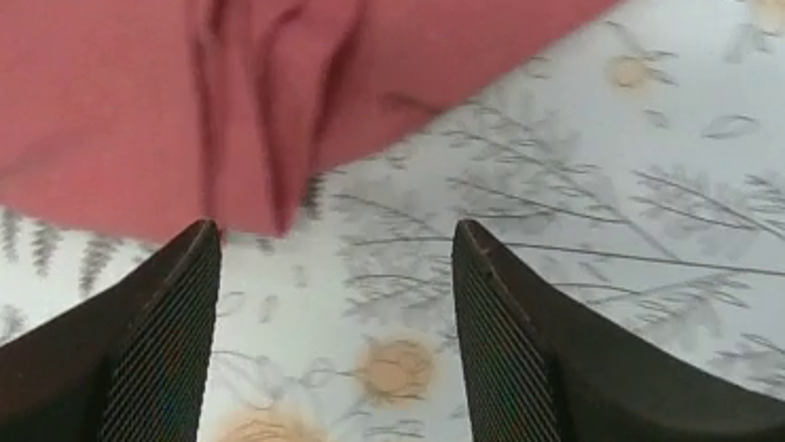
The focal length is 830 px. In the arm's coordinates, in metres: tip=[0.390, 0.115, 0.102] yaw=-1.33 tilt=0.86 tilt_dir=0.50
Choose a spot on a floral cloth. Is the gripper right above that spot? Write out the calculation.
Floral cloth: at (760, 166)
Spot straight below the gripper: (429, 185)
Gap right in the picture ≈ 0.085 m
Gap up in the picture ≈ 0.008 m
Picture right, in the arm's axes = (cos(yaw), sin(yaw)) = (cos(-1.33), sin(-1.33)) = (0.238, -0.971)
Picture up, in the arm's axes = (-sin(yaw), cos(yaw)) = (0.971, 0.238)
Move = gap right × picture right + gap up × picture up = 0.085 × (0.238, -0.971) + 0.008 × (0.971, 0.238) = (0.028, -0.081) m
Goal = tip + move = (0.390, 0.115) + (0.028, -0.081) = (0.418, 0.034) m
Distance to move = √(0.028² + (-0.081)²) = 0.086 m
Lined up (within 0.02 m)? 0.086 ≥ 0.02, so no
